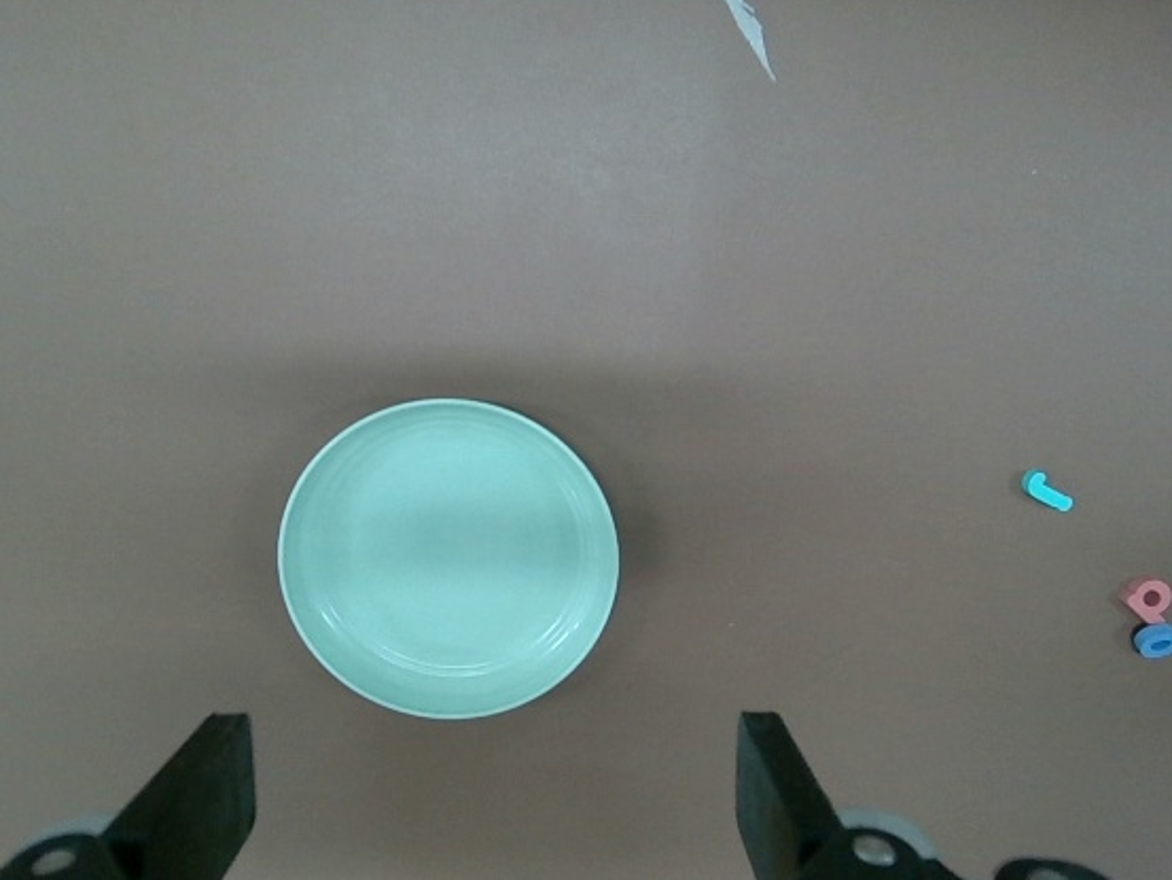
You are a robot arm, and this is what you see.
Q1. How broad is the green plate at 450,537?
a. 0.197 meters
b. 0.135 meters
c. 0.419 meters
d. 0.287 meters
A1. a

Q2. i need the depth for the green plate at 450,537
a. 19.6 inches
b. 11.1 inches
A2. a

